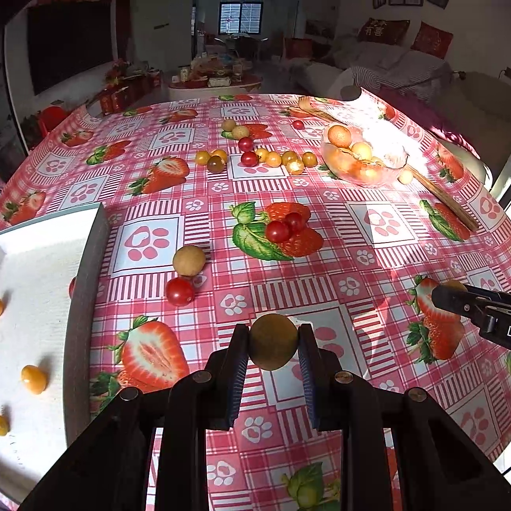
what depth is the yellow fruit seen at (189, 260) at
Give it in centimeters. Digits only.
18.0
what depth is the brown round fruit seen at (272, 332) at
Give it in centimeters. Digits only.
10.9
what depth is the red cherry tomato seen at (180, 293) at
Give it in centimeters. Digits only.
16.7
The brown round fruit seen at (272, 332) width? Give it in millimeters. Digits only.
22
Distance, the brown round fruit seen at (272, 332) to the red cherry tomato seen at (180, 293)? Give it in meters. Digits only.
0.089
